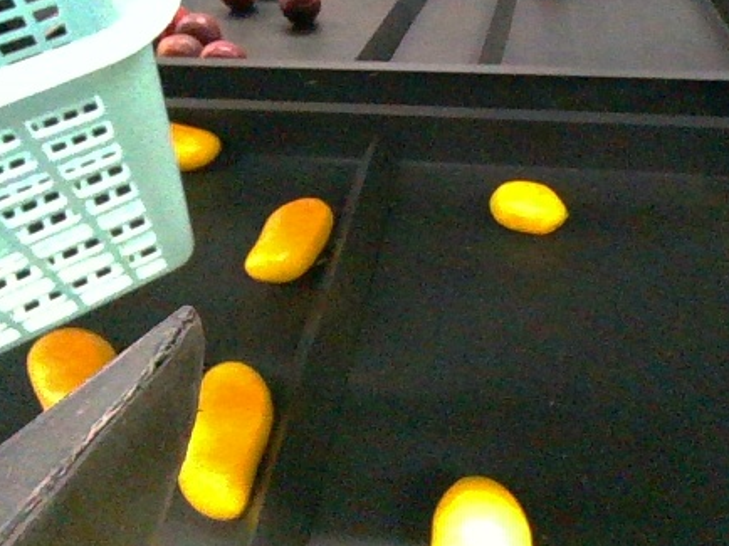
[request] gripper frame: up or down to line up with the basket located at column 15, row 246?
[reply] down
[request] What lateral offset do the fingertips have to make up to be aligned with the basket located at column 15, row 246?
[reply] 7.3 inches to the left
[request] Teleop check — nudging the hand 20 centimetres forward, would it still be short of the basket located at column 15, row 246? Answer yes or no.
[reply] no
